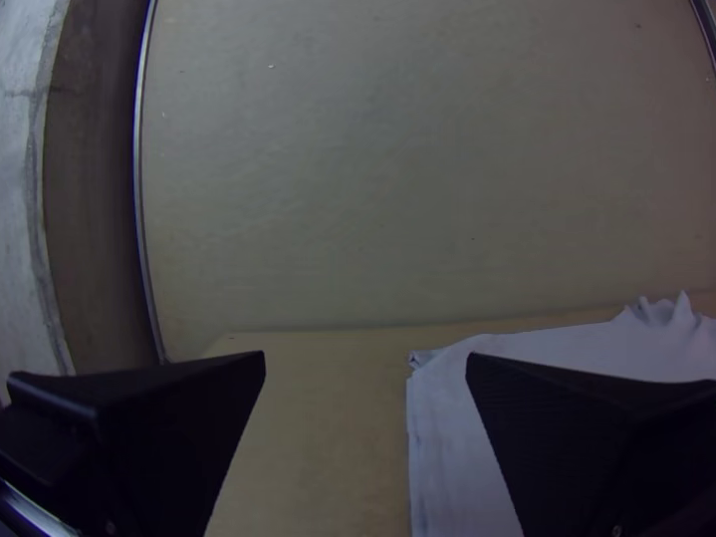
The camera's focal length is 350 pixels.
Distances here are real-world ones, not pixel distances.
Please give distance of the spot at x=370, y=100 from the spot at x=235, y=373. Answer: About 535 mm.
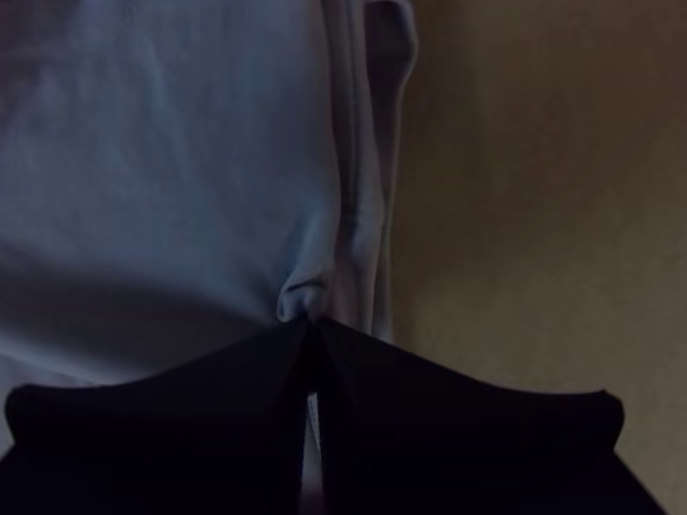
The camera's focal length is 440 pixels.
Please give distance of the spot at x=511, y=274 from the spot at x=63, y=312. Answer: About 134 mm.
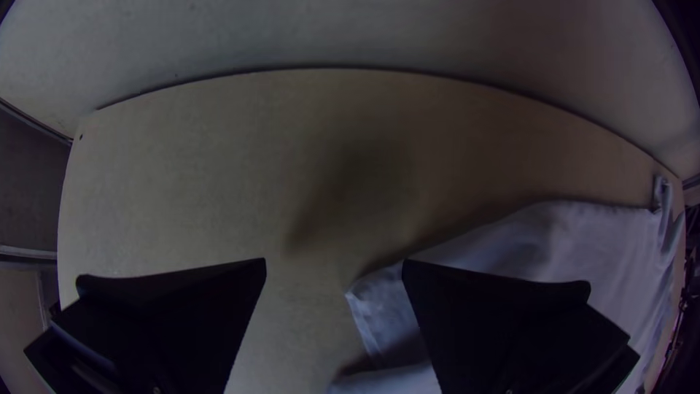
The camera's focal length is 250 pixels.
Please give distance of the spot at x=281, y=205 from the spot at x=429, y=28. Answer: About 143 mm.
